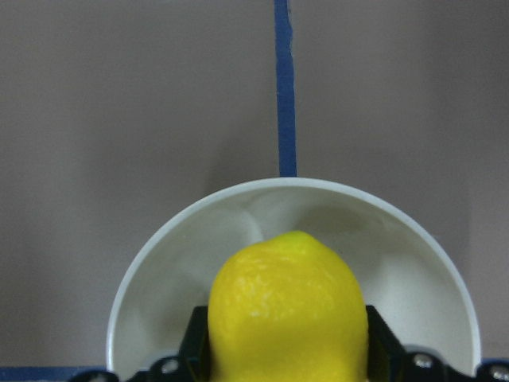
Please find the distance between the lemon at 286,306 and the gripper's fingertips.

It's 40 millimetres.

